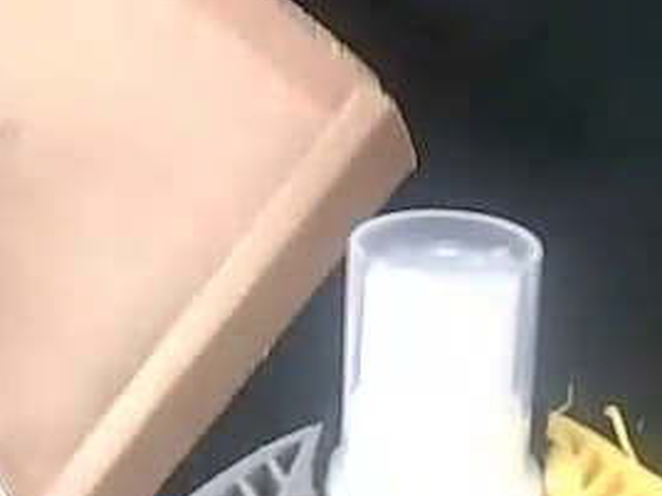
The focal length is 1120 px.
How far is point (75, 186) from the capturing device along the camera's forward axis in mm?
275

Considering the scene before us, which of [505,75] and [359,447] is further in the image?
[505,75]

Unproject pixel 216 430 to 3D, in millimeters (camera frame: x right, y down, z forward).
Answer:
(-26, 41, 257)

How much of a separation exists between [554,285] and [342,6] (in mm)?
85

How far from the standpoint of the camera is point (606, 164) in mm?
253

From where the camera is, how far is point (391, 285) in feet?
0.365

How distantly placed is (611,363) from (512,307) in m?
0.141

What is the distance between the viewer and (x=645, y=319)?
0.799 feet

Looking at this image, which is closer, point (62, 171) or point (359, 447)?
point (359, 447)

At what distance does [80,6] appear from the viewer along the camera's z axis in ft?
0.927

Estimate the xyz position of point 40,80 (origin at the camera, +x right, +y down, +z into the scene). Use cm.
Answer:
(-6.8, -4.0, 28.1)

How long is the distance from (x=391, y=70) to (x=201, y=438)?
0.314 ft

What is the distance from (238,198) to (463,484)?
162 mm

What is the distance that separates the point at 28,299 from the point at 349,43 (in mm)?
96

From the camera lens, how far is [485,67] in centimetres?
26.3

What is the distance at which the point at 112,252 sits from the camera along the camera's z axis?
0.270 meters

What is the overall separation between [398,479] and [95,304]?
16.6cm

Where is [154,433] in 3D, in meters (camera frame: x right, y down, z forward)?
(-0.034, 0.036, 0.225)

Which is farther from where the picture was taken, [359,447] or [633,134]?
[633,134]

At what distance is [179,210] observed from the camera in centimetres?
26.9

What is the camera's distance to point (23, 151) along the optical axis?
0.279m
